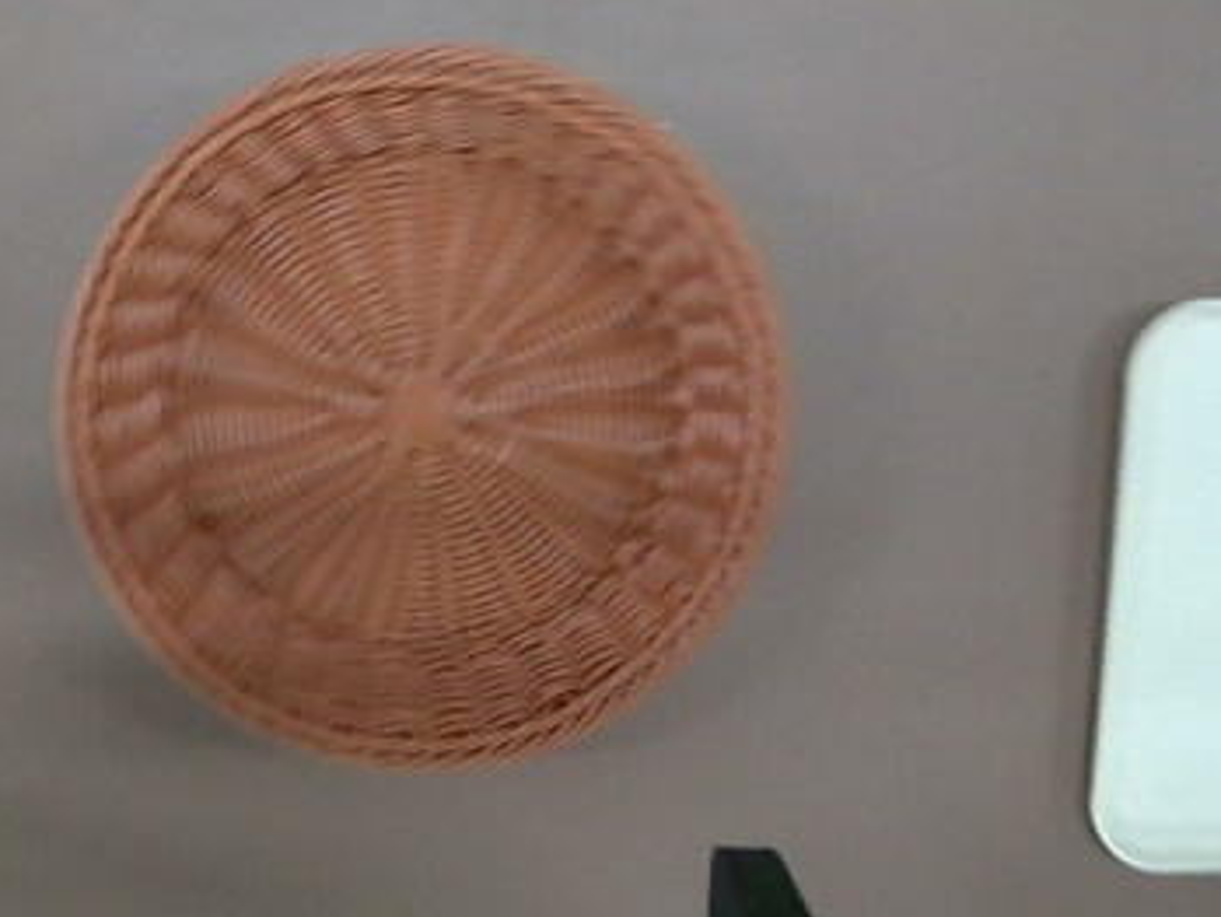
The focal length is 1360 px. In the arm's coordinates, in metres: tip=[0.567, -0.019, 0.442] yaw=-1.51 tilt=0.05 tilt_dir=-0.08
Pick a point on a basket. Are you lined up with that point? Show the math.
Basket: pixel (425, 404)
Spot straight below the gripper: (382, 433)
Offset right in the image ~ 0.018 m
Offset up in the image ~ 0.013 m
Image right, in the arm's axes = (cos(yaw), sin(yaw)) = (cos(-1.51), sin(-1.51)) = (0.061, -0.998)
Image up, in the arm's axes = (-sin(yaw), cos(yaw)) = (0.998, 0.061)
Move = offset right * image right + offset up * image up = 0.018 * (0.061, -0.998) + 0.013 * (0.998, 0.061) = (0.014, -0.017) m
Goal = tip + move = (0.567, -0.019) + (0.014, -0.017) = (0.581, -0.036) m
Length of the move = sqrt(0.014**2 + (-0.017)**2) = 0.022 m
Lined up (within 0.02 m)? 0.022 >= 0.02, so no
